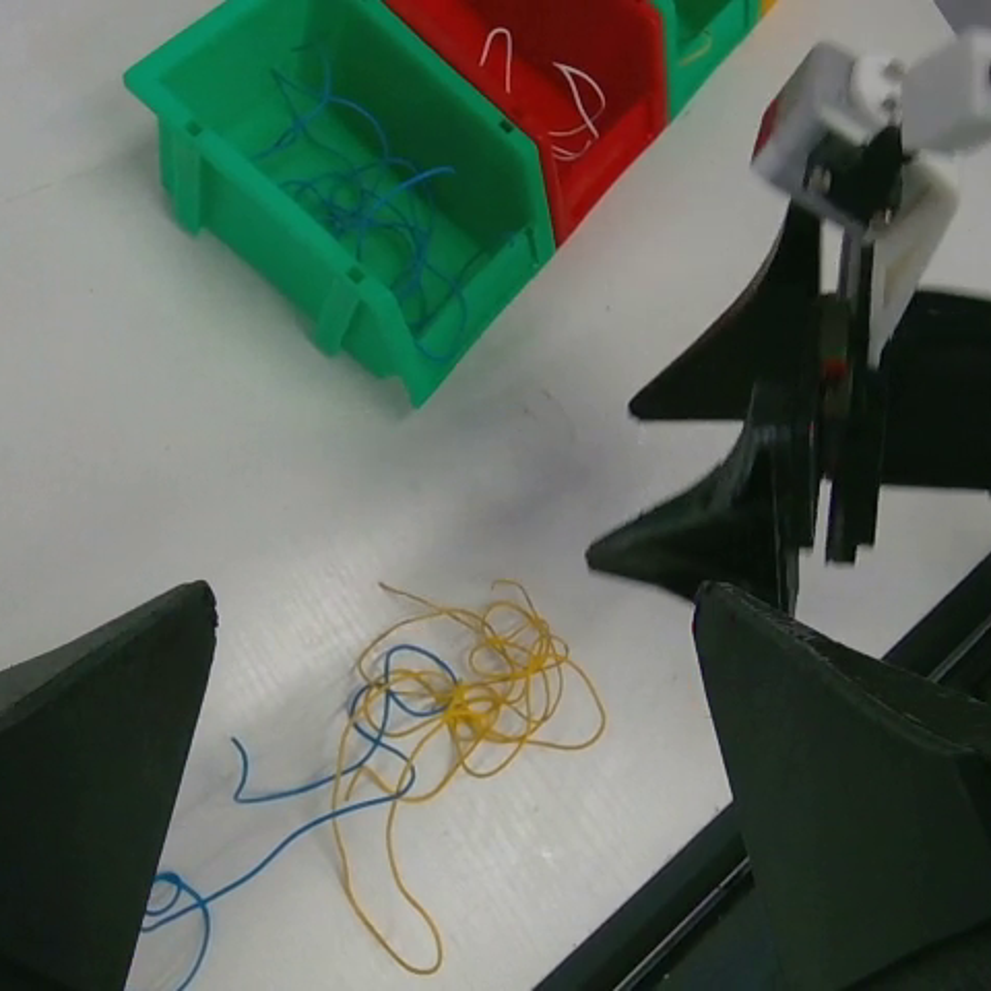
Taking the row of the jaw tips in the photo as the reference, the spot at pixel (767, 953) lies below it.
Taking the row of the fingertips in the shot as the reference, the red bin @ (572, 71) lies above it.
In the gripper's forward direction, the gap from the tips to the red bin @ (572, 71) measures 406 millimeters.
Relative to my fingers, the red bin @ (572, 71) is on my right.
